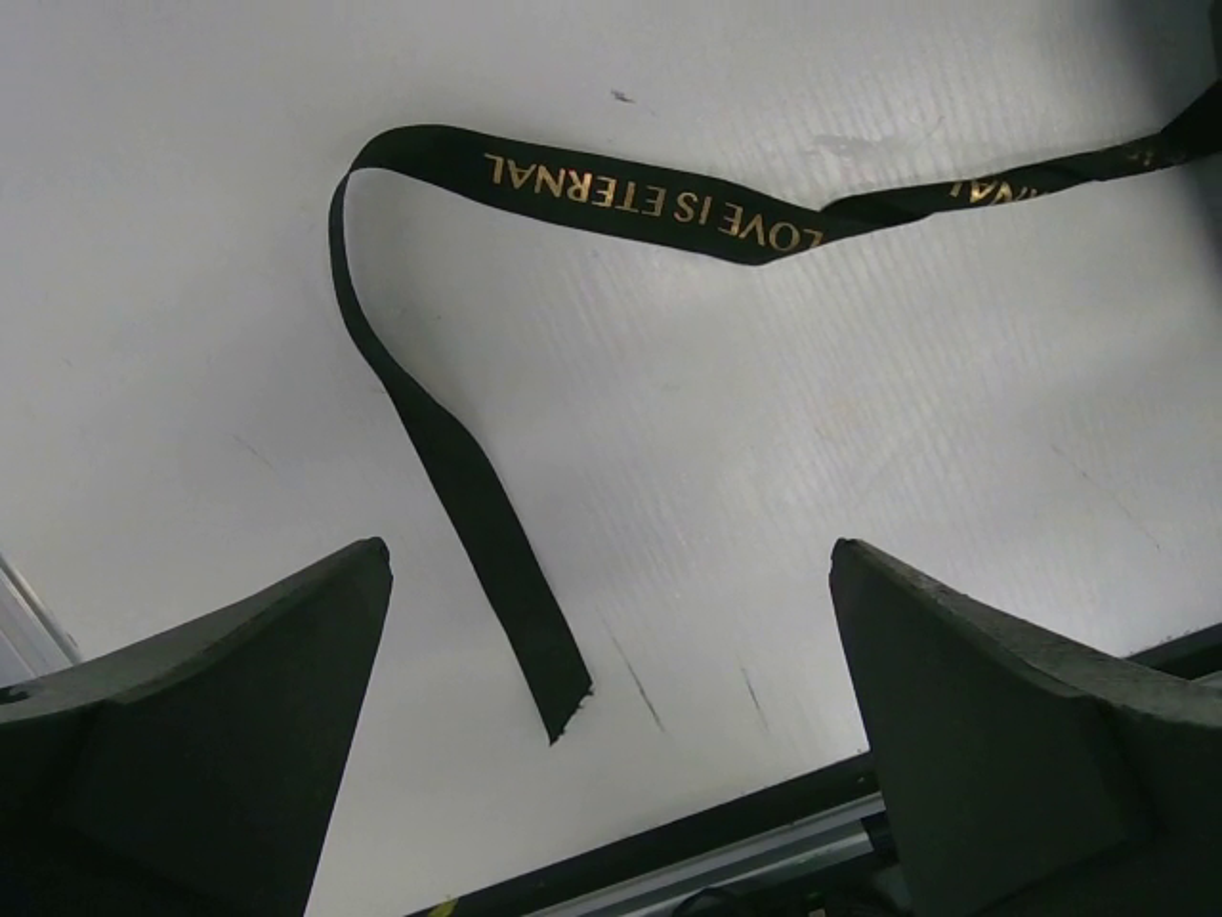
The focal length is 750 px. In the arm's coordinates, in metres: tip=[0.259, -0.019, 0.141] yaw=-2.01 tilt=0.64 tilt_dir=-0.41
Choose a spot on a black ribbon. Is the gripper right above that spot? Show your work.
Black ribbon: pixel (728, 220)
Spot straight below the gripper: (617, 430)
Error right in the image ≈ 0.037 m
Error up in the image ≈ 0.072 m
Image right, in the arm's axes = (cos(yaw), sin(yaw)) = (cos(-2.01), sin(-2.01)) = (-0.425, -0.905)
Image up, in the arm's axes = (-sin(yaw), cos(yaw)) = (0.905, -0.425)
Move = error right × image right + error up × image up = 0.037 × (-0.425, -0.905) + 0.072 × (0.905, -0.425) = (0.049, -0.064) m
Goal = tip + move = (0.259, -0.019) + (0.049, -0.064) = (0.308, -0.083) m
Length of the move = √(0.049² + (-0.064)²) = 0.081 m
Lined up (within 0.02 m)? 0.081 ≥ 0.02, so no
